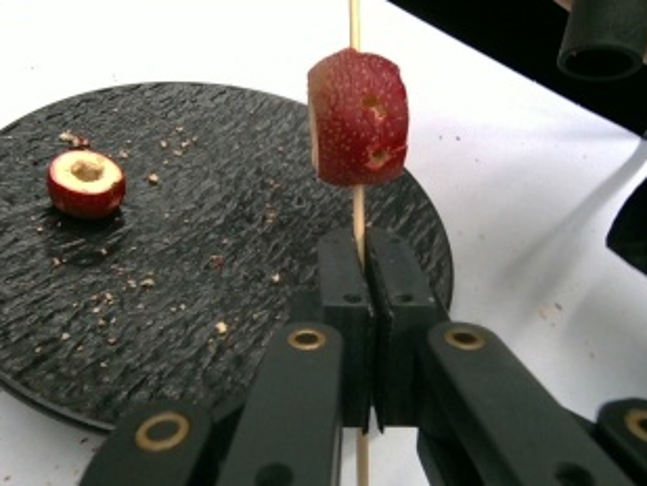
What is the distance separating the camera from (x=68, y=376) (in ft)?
0.436

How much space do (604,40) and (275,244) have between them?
14.1 centimetres

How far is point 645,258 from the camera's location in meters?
0.160

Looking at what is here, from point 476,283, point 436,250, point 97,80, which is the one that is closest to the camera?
point 436,250

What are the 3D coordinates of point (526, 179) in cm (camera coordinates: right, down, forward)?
(14.3, -4.5, 32.3)

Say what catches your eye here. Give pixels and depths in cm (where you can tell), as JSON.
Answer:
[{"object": "thin wooden skewer", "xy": [359, 214]}, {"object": "black round plate", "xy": [183, 210], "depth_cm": 20.7}]

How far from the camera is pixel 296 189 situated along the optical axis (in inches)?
9.34

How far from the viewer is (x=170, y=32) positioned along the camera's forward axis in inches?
13.86

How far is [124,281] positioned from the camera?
0.171 m

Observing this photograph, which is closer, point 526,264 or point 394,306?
point 394,306

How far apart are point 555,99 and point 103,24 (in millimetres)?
408

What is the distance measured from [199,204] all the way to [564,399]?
0.183m

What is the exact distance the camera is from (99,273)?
0.170 metres

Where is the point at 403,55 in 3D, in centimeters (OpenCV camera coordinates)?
(7.6, -18.0, 43.5)

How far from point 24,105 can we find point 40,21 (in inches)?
4.48

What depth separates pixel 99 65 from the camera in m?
0.294

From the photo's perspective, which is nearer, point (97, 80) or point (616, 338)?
point (616, 338)

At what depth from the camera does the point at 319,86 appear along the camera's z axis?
0.093 m
